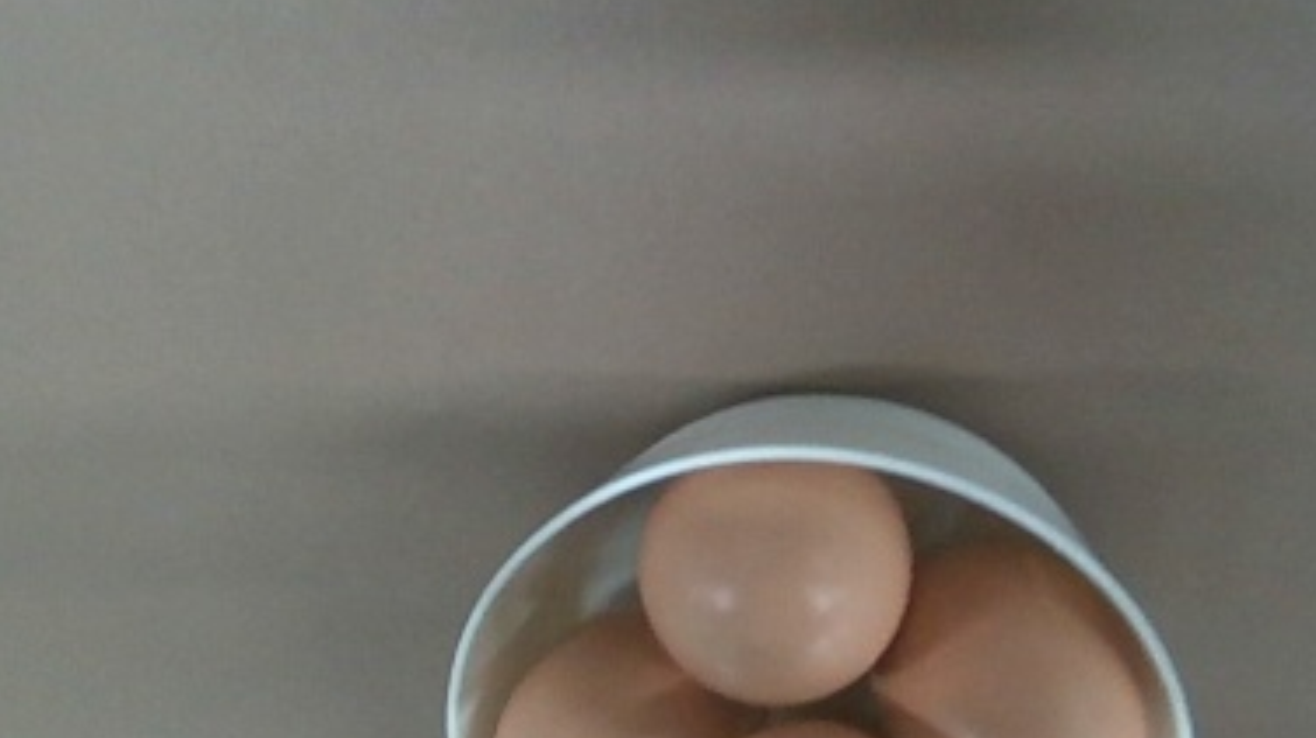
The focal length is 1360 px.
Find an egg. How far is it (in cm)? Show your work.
Location: (778, 575)
Edge pixels: (638, 585), (908, 585)
Apparent size = 908 - 638 = 270 px
True size ~ 4.1 cm
Distance = focal length * true size / apparent size = 1360 * 4.1 / 270 = 20.7 cm
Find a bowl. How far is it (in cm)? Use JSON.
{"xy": [813, 417], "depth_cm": 22.0}
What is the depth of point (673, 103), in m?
0.22
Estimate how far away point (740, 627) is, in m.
0.20
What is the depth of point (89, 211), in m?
0.24
